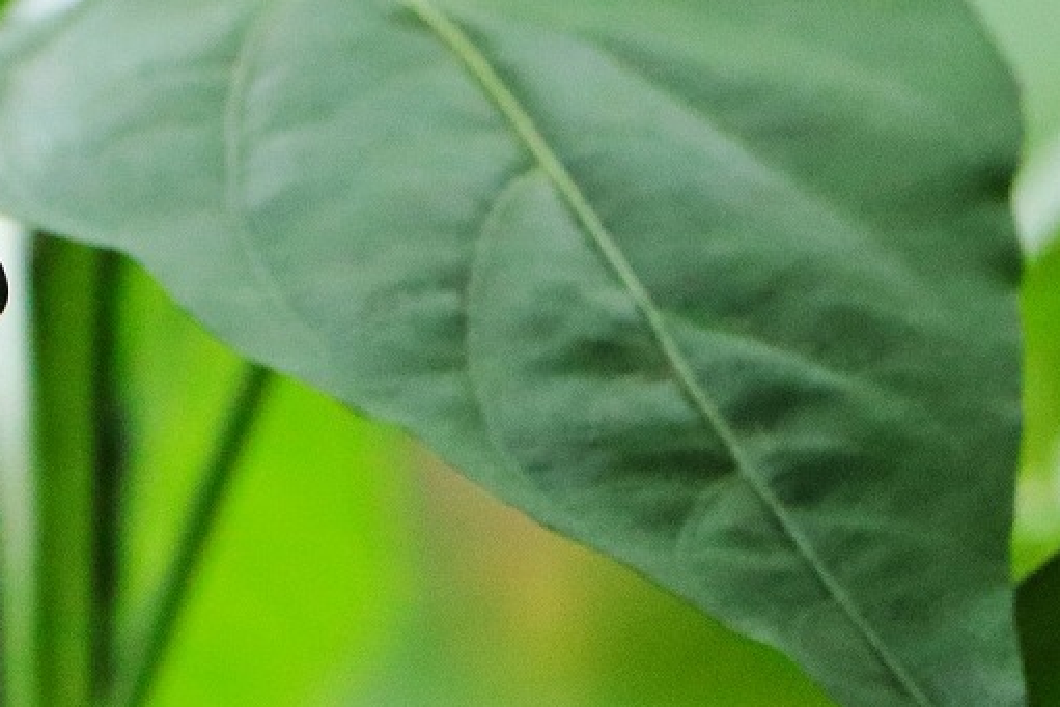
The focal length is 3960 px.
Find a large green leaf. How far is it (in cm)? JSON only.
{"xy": [600, 264], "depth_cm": 32.6}
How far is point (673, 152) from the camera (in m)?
0.34
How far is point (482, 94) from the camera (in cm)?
34.8
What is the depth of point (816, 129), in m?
0.35
